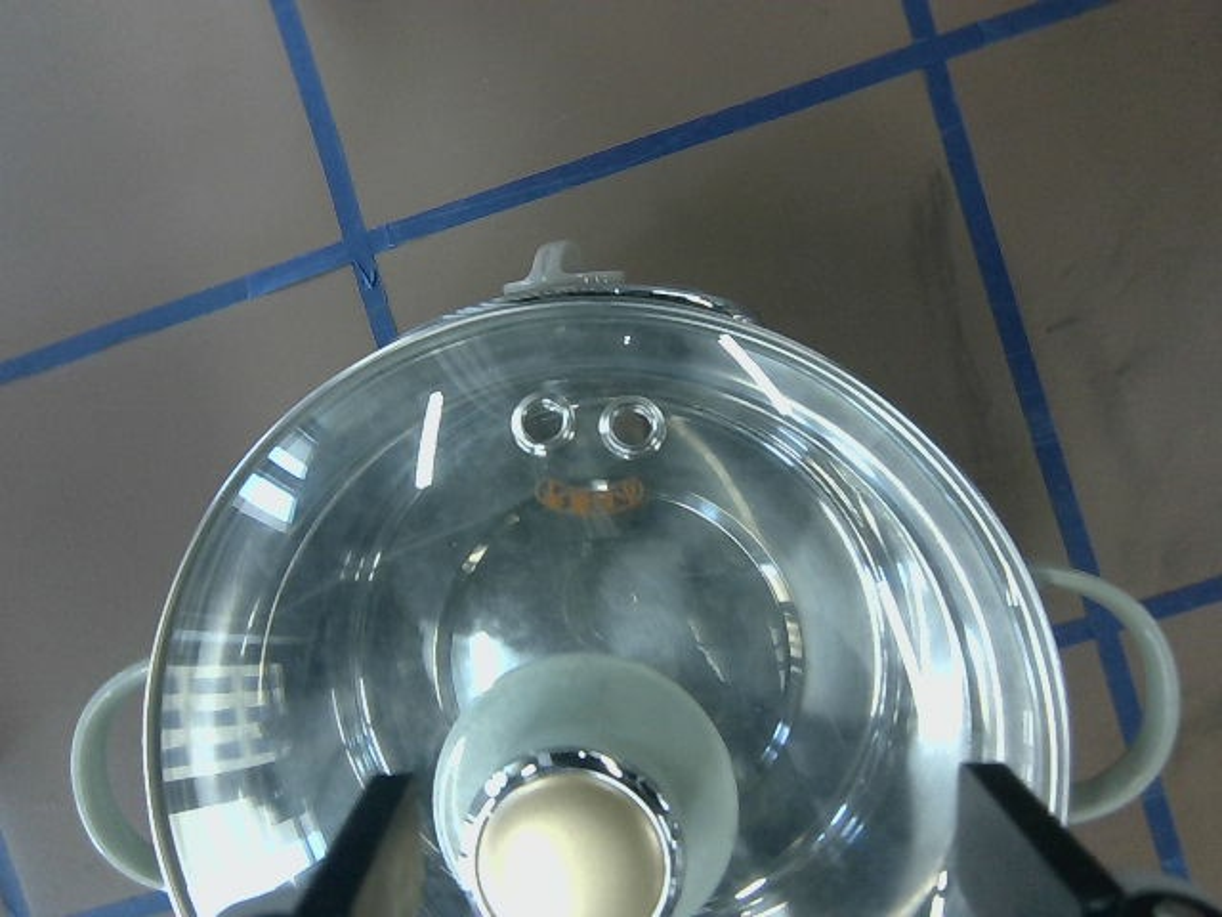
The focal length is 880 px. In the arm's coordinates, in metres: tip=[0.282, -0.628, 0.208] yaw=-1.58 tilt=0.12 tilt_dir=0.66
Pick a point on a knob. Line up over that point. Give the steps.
Knob: pixel (575, 849)
Spot straight below the gripper: (683, 733)
Error right in the picture: about -0.021 m
Error up in the picture: about -0.015 m
Picture right, in the arm's axes = (cos(yaw), sin(yaw)) = (cos(-1.58), sin(-1.58)) = (-0.009, -1.000)
Picture up, in the arm's axes = (-sin(yaw), cos(yaw)) = (1.000, -0.009)
Move = error right * picture right + error up * picture up = -0.021 * (-0.009, -1.000) + (-0.015) * (1.000, -0.009) = (-0.015, 0.021) m
New position = tip + move = (0.282, -0.628) + (-0.015, 0.021) = (0.267, -0.607) m
Length of the move = sqrt((-0.015)^2 + 0.021^2) = 0.026 m
Lined up before the move (within 0.02 m)? 0.026 >= 0.02, so no
